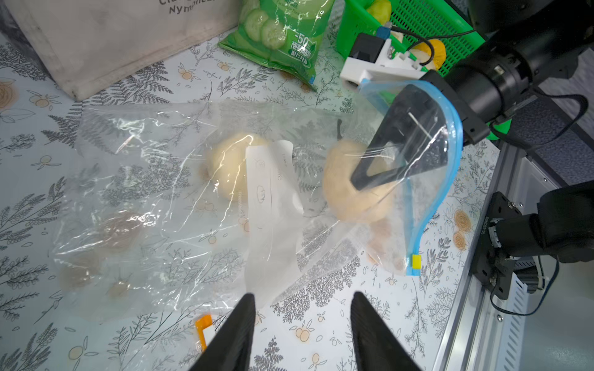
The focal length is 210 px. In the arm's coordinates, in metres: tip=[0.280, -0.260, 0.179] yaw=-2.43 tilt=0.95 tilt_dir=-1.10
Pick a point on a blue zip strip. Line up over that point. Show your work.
Blue zip strip: at (458, 141)
Going straight down, the gripper lands at: (255, 294)
Error right in the image ≈ 0.109 m
Error up in the image ≈ 0.093 m
Image right, in the arm's axes = (cos(yaw), sin(yaw)) = (cos(-2.43), sin(-2.43)) = (-0.757, -0.653)
Image up, in the arm's axes = (-sin(yaw), cos(yaw)) = (0.653, -0.757)
Move = error right × image right + error up × image up = 0.109 × (-0.757, -0.653) + 0.093 × (0.653, -0.757) = (-0.022, -0.142) m
Target = tip + move = (0.280, -0.260) + (-0.022, -0.142) = (0.258, -0.402) m
Distance to move = √((-0.022)² + (-0.142)²) = 0.144 m
Lined up before moving (within 0.02 m)? 0.144 ≥ 0.02, so no
